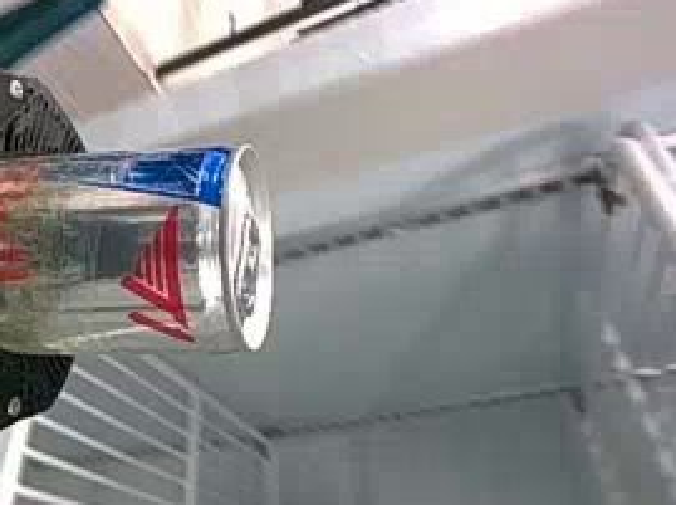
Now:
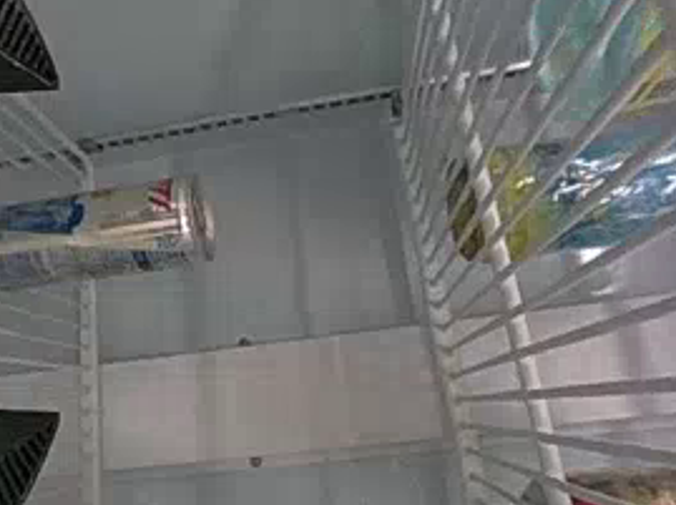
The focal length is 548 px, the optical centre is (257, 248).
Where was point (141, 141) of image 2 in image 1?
[321, 429]
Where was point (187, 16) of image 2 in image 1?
[370, 352]
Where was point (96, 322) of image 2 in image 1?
out of view
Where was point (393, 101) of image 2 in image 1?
[573, 397]
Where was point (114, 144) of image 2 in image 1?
[294, 431]
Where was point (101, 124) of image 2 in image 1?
[286, 418]
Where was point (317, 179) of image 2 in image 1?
[501, 469]
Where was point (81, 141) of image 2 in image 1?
[266, 429]
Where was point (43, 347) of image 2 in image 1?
out of view
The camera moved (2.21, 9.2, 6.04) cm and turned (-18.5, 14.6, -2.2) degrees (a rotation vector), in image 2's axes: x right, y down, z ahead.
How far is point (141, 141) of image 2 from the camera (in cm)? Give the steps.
Same point in image 1: (321, 429)
Lens distortion: small
Without the rotation = (321, 429) rotated by (18.5, -14.6, 2.2) degrees = (176, 245)
Shift in y = 245 - 141 = 104 px
Pixels from centre = 245 - 248 = -3 px
Depth = (focal length · move down - pixels from centre · move ahead) / shift = (548 · 9.2 - (-3) · 6.04) / 104 = (5041.6 - (-18.12)) / 104 = 5059.72 / 104 = 48.7 cm
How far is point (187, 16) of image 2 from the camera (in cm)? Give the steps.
Same point in image 1: (370, 352)
Lens distortion: small
Without the rotation = (370, 352) rotated by (18.5, -14.6, 2.2) degrees = (227, 174)
Shift in y = 174 - 16 = 158 px
Pixels from centre = 174 - 248 = -74 px
Depth = (focal length · move down - pixels from centre · move ahead) / shift = (548 · 9.2 - (-74) · 6.04) / 158 = (5041.6 - (-446.96)) / 158 = 5488.56 / 158 = 34.7 cm
